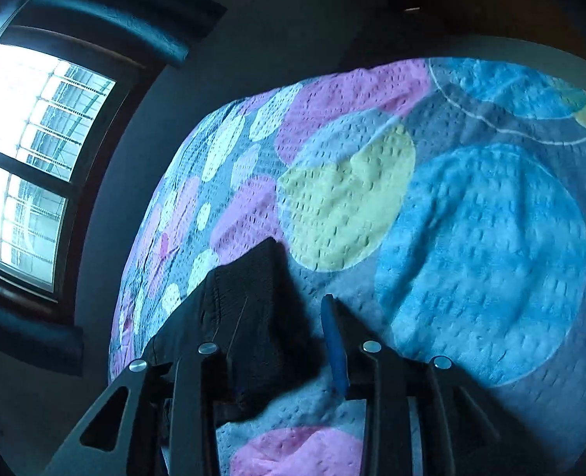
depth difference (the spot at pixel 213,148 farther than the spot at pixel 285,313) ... 226 mm
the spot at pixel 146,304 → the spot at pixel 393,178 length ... 445 mm
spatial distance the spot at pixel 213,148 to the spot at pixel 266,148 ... 181 mm
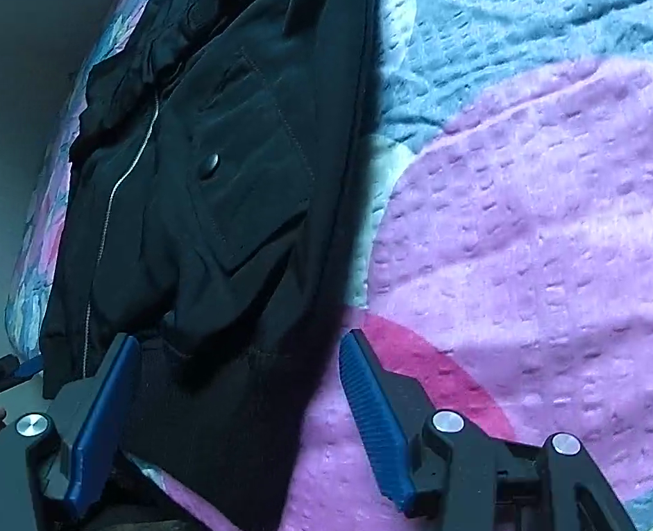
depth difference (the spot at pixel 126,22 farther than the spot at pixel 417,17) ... 465 mm
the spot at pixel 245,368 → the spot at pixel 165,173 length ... 138 mm
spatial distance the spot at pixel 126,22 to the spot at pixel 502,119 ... 744 mm
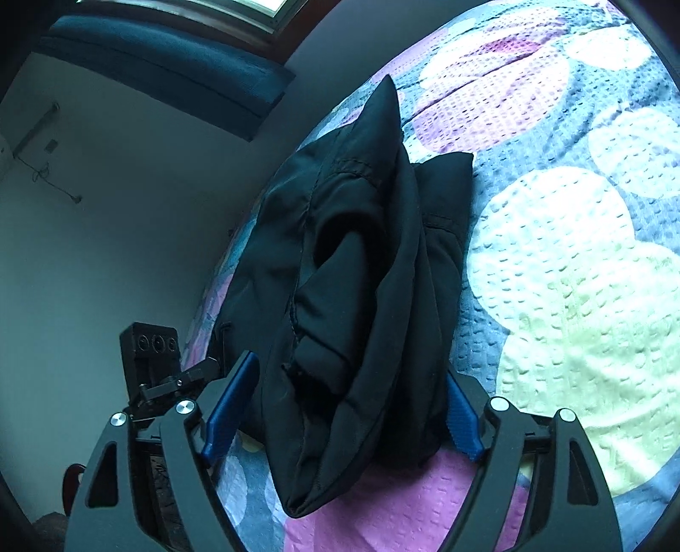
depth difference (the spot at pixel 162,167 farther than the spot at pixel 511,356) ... 787 mm
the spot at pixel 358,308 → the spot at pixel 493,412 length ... 60 mm
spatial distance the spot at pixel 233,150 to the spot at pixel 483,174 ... 960 mm
